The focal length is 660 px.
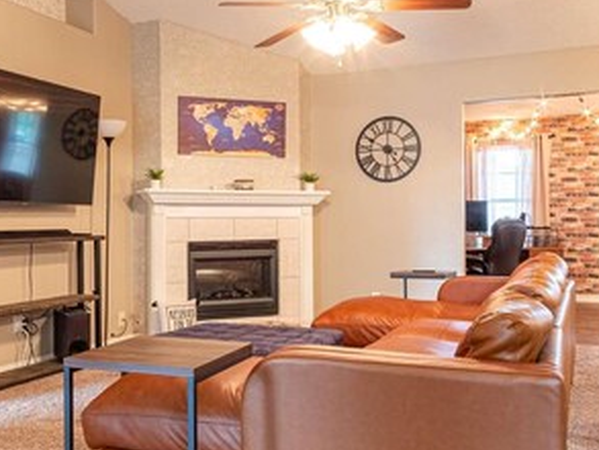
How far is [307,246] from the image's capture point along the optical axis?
636cm

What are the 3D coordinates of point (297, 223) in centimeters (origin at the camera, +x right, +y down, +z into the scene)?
(-4, -1, 632)

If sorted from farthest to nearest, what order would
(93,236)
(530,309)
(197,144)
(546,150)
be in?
(546,150) > (197,144) > (93,236) > (530,309)

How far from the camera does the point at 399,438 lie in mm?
1804

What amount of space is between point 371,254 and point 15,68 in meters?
3.69

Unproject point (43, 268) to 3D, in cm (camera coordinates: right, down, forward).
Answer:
(-191, 32, 478)

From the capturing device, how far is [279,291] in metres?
6.24

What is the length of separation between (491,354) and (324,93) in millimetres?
5181

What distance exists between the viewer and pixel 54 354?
4816mm

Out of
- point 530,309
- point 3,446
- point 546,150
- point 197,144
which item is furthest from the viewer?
point 546,150

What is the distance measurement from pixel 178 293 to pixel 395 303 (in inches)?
85.4

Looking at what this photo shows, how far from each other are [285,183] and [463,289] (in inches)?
88.5

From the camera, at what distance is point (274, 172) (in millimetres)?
6326

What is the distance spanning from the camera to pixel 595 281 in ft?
29.6

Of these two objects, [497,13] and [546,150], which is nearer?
[497,13]

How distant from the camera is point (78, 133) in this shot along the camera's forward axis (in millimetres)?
4805

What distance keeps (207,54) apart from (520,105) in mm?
4114

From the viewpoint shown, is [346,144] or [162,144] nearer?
[162,144]

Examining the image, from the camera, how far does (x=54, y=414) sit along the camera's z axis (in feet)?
11.4

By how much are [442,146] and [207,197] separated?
227 cm

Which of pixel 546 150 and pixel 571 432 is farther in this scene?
pixel 546 150

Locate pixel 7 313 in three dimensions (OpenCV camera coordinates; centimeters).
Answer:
(-184, 56, 401)

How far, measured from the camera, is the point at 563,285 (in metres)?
3.05
